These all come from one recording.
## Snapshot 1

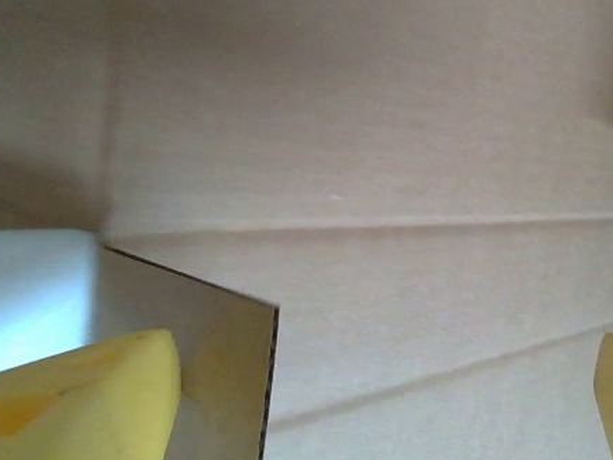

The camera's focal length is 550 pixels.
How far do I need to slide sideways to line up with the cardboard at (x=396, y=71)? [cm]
0.3 cm right
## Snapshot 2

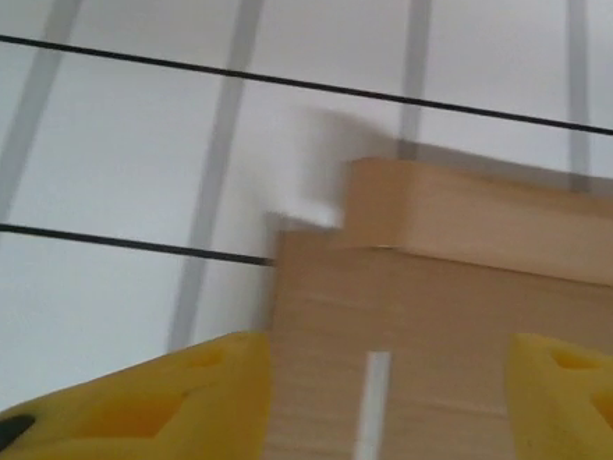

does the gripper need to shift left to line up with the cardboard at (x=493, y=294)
no
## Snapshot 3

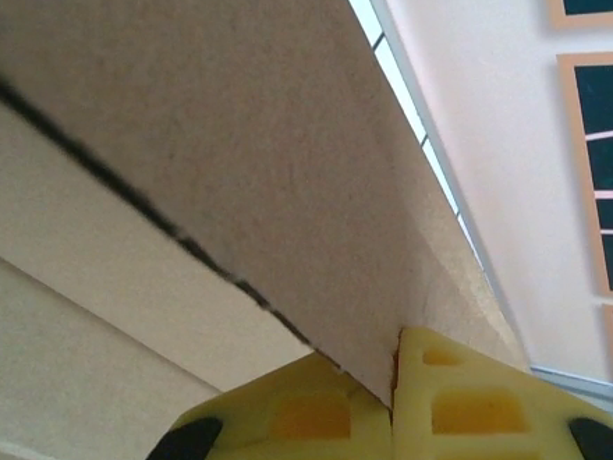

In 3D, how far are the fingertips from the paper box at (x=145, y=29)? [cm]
6.8 cm
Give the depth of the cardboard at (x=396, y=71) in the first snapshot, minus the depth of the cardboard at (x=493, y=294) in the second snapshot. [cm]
-12.8 cm
